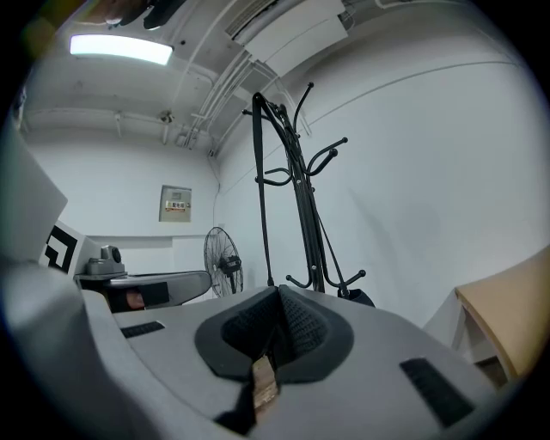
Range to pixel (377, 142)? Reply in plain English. 66 centimetres.
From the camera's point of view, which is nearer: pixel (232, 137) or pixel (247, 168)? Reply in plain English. Pixel (247, 168).
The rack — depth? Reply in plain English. Maybe 36 centimetres.
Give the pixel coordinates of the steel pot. I can't answer that: there isn't a steel pot in the photo.
